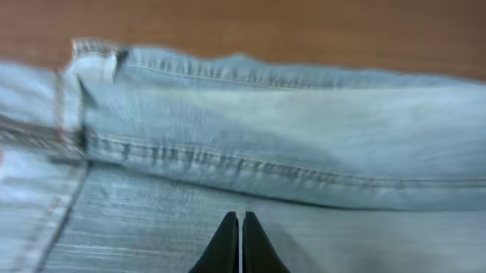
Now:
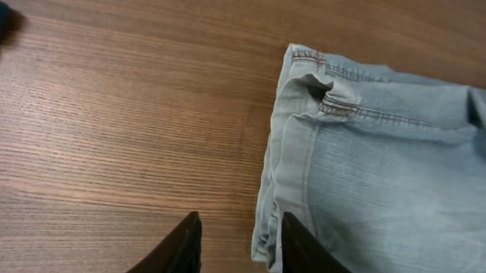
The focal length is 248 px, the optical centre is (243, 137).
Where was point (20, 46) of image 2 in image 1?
out of view
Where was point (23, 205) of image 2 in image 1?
out of view
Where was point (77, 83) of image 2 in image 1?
out of view
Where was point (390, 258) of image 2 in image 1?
out of view
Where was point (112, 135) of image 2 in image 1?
out of view
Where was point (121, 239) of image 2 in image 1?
out of view
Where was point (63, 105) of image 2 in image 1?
out of view
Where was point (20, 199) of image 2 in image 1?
out of view
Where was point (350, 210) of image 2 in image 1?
out of view
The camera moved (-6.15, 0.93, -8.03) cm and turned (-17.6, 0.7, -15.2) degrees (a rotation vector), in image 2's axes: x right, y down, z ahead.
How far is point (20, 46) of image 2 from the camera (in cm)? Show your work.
Match in image 1: out of view, so can't triangulate
Depth ~ 17.8 cm
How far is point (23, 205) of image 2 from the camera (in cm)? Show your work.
Match in image 1: out of view, so can't triangulate
Depth ~ 17.0 cm
